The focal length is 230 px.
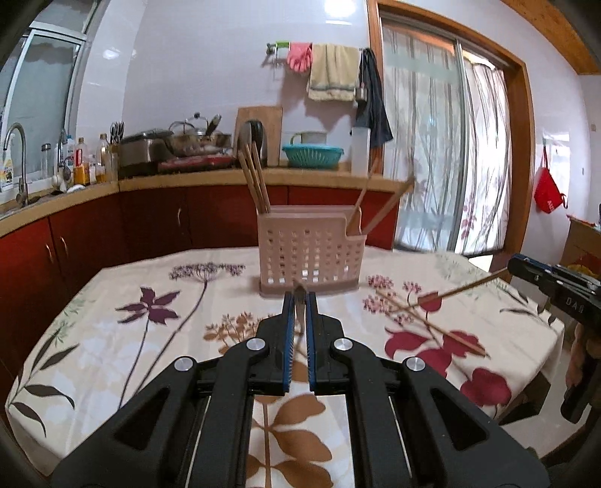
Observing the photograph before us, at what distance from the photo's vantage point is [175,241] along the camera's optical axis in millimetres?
796

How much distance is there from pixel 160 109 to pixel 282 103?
0.814 m

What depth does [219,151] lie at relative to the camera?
954 millimetres

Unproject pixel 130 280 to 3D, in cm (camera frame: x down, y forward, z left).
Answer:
(8.3, 39.6, 36.5)

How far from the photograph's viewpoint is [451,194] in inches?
54.31

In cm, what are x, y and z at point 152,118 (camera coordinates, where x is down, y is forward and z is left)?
(-81.9, 113.2, 97.2)

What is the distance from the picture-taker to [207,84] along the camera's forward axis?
107.0 centimetres

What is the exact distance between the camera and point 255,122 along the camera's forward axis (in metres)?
0.916

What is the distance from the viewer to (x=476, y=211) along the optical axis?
1372mm

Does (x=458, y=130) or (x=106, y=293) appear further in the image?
(x=458, y=130)

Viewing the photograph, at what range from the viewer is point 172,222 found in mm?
771

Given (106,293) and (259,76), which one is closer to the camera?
(106,293)

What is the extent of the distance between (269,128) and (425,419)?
1.278m

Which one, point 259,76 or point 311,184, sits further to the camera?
point 259,76

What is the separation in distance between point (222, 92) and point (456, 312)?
4.778 ft

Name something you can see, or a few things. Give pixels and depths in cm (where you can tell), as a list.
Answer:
- teal basket (313, 155): 96.1 cm
- table (113, 360)
- counter (188, 176): 70.5 cm
- pink perforated utensil holder (308, 252): 36.8 cm

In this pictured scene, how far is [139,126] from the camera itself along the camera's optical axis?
1.146 m

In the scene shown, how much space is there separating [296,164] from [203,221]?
1.650 feet
